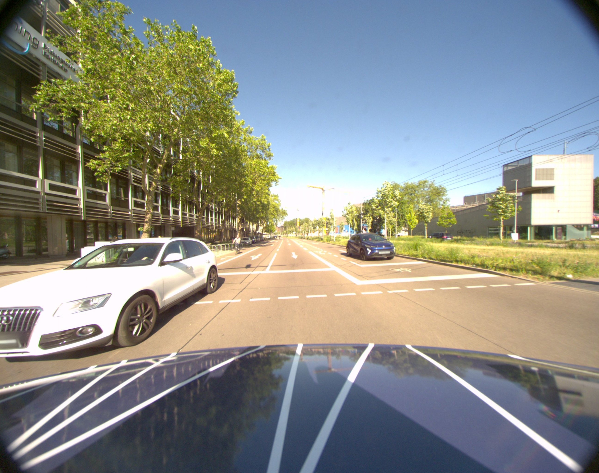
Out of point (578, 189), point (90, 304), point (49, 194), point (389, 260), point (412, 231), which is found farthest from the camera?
point (412, 231)

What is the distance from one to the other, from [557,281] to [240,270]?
464 inches

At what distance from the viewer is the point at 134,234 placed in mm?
23026

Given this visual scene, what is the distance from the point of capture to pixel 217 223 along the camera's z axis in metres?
47.2

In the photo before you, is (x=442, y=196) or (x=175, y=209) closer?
(x=175, y=209)

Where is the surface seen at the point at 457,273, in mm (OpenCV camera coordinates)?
(5917, 1304, 7925)

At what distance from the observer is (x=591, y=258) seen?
10.4 meters

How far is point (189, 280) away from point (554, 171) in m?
51.9

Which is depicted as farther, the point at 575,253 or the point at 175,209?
the point at 175,209

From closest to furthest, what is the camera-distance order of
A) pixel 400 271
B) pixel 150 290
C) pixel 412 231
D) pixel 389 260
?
pixel 150 290 < pixel 400 271 < pixel 389 260 < pixel 412 231

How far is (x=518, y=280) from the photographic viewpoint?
6.42 m

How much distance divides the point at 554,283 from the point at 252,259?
1479cm

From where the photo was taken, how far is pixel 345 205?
29092mm

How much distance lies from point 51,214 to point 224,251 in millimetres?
13176

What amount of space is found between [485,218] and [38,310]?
182ft

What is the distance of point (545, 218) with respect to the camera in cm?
3300

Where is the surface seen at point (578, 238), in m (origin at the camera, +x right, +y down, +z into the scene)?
(38.24, -0.13, 28.96)

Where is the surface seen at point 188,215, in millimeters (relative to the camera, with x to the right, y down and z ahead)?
(-17515, -3587, 32813)

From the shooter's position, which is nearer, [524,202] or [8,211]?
[8,211]

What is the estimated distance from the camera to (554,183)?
3284 cm

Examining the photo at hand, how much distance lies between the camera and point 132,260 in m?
4.91

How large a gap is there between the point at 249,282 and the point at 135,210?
20.2 meters

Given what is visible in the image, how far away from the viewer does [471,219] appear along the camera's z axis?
146 ft
